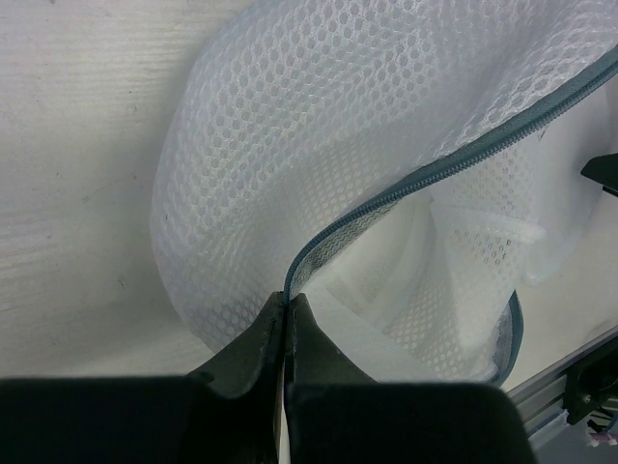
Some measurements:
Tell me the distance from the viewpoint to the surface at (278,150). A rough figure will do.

around 16 centimetres

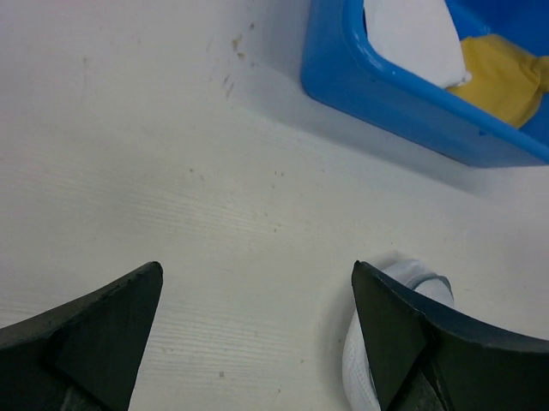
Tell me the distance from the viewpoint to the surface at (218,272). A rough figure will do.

around 31 centimetres

